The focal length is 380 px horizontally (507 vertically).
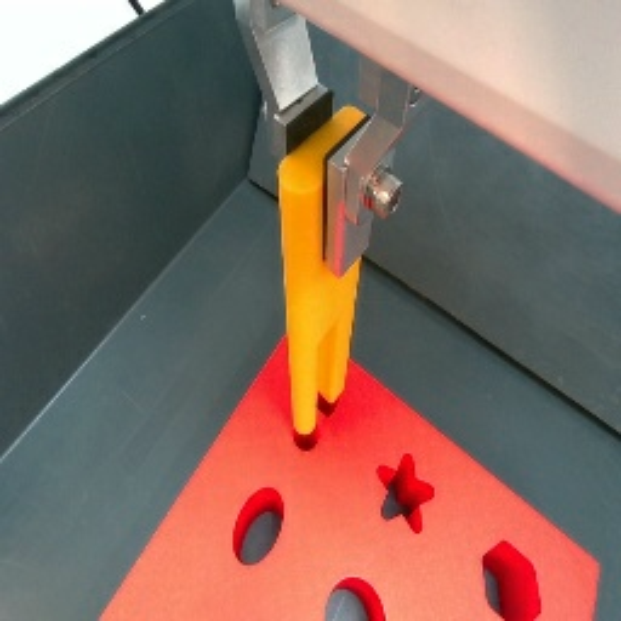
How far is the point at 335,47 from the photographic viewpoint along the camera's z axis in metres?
0.365

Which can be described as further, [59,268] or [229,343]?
[229,343]

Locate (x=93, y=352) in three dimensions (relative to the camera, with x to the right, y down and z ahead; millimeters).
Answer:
(-186, 28, 333)

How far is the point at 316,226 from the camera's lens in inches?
5.42

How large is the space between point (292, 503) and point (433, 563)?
89mm

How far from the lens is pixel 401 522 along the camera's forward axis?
235 millimetres

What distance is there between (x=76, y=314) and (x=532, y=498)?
385 mm

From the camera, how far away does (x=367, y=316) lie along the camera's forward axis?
36.1cm

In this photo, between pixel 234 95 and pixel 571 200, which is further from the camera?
pixel 234 95

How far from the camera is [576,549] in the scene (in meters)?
0.233

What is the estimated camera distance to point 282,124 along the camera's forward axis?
0.406ft

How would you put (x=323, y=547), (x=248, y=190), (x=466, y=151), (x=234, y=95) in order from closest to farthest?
1. (x=323, y=547)
2. (x=466, y=151)
3. (x=234, y=95)
4. (x=248, y=190)

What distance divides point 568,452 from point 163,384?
0.342 metres

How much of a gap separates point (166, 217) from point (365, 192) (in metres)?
0.290

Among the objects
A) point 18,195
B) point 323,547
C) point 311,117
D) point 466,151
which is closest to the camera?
point 311,117

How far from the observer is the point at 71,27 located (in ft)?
1.116

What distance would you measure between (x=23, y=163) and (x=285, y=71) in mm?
230

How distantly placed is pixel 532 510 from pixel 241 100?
0.374m

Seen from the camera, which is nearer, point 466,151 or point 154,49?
point 154,49

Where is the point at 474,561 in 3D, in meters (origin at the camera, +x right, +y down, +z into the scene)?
(0.104, 0.114, 0.227)

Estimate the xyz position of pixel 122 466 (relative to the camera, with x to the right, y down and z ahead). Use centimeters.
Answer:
(-14.0, 9.1, 29.1)

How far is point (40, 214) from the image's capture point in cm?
27.2

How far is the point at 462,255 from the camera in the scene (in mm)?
347
